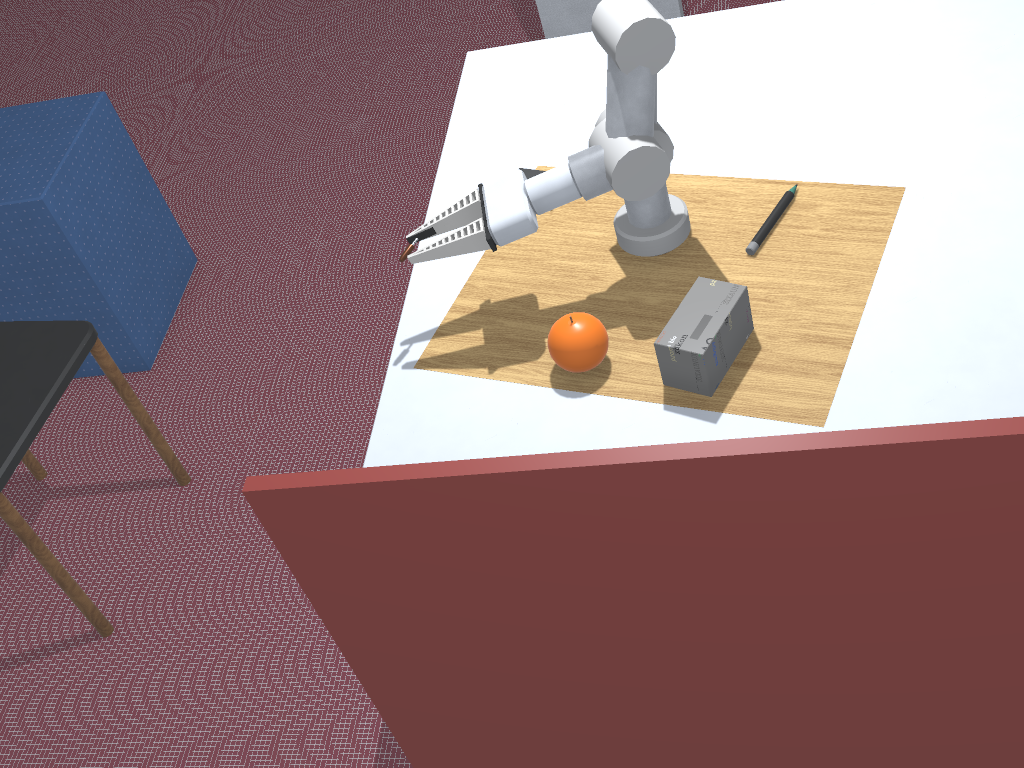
**What distance is the box @ (704, 336) from the camera at?**
About 1.50 m.

**Which is nearer to the camera, would you say: the surface at (276, 485) or the marker @ (771, 221)?**
The surface at (276, 485).

**What's the distance from my viewpoint to the surface at (32, 453)?**
About 2.85 m.

**Check whether the surface at (582, 66) lies at a greater depth than the surface at (685, 545). (yes/no)**
Yes.

**distance from camera to the surface at (306, 304)?**
About 3.09 m.

